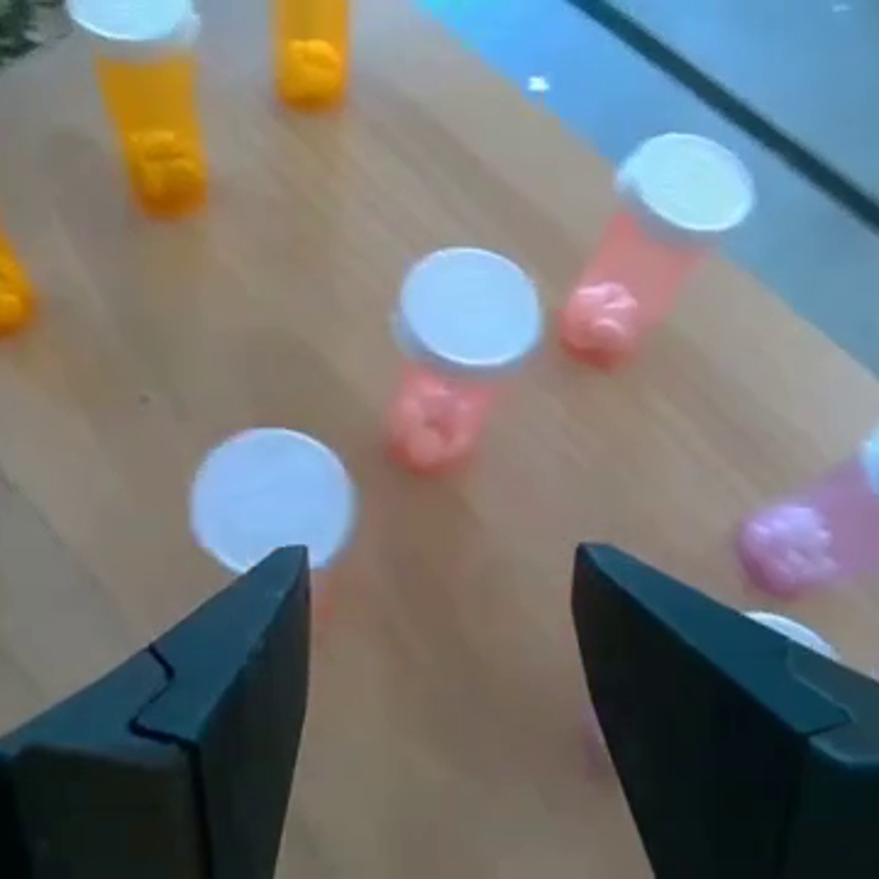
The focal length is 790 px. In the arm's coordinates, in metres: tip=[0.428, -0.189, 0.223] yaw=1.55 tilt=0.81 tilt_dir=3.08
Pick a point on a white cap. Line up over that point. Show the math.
White cap: pixel (274, 487)
Spot straight below the gripper: (407, 673)
Gap right in the picture ≈ -0.027 m
Gap up in the picture ≈ 0.018 m
Picture right, in the arm's axes = (cos(yaw), sin(yaw)) = (cos(1.55), sin(1.55)) = (0.021, 1.000)
Picture up, in the arm's axes = (-sin(yaw), cos(yaw)) = (-1.000, 0.021)
Move = gap right × picture right + gap up × picture up = -0.027 × (0.021, 1.000) + 0.018 × (-1.000, 0.021) = (-0.019, -0.027) m
Target = tip + move = (0.428, -0.189) + (-0.019, -0.027) = (0.409, -0.216) m
Distance to move = √((-0.019)² + (-0.027)²) = 0.033 m
Lined up to begin with (within 0.02 m)? 0.033 ≥ 0.02, so no
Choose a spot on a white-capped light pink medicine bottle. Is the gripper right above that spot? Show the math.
White-capped light pink medicine bottle: pixel (682, 181)
Spot straight below the gripper: (407, 673)
Gap right in the picture ≈ 0.054 m
Gap up in the picture ≈ 0.091 m
Picture right, in the arm's axes = (cos(yaw), sin(yaw)) = (cos(1.55), sin(1.55)) = (0.021, 1.000)
Picture up, in the arm's axes = (-sin(yaw), cos(yaw)) = (-1.000, 0.021)
Move = gap right × picture right + gap up × picture up = 0.054 × (0.021, 1.000) + 0.091 × (-1.000, 0.021) = (-0.090, 0.056) m
Target = tip + move = (0.428, -0.189) + (-0.090, 0.056) = (0.338, -0.133) m
Distance to move = √((-0.090)² + 0.056²) = 0.106 m
Lined up (within 0.02 m)? 0.106 ≥ 0.02, so no
